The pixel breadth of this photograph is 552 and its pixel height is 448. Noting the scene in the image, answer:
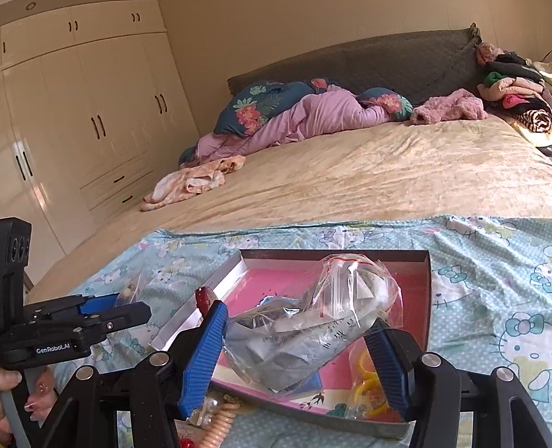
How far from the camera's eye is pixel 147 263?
0.605m

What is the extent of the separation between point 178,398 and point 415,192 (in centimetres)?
59.4

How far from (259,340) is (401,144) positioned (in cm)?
98.4

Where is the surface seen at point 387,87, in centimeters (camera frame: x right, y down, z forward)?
(77.3, -99.5, 163.4)

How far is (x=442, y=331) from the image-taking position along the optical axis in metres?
0.225

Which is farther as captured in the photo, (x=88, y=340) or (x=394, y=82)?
(x=394, y=82)

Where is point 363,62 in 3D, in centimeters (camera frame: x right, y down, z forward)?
(62.1, -120.7, 166.7)

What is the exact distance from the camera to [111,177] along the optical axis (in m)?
2.087

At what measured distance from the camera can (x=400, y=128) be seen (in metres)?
1.144

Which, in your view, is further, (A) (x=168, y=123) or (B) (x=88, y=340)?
(A) (x=168, y=123)

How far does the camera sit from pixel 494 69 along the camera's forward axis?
3.344 feet

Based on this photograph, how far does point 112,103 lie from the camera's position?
2012 millimetres

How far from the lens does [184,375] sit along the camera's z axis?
0.225ft

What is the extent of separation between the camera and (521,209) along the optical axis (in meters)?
0.346

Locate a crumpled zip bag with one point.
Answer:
(314, 332)

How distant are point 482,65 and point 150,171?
295.4cm

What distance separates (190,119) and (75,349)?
124.96 inches

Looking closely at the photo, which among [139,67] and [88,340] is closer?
[88,340]
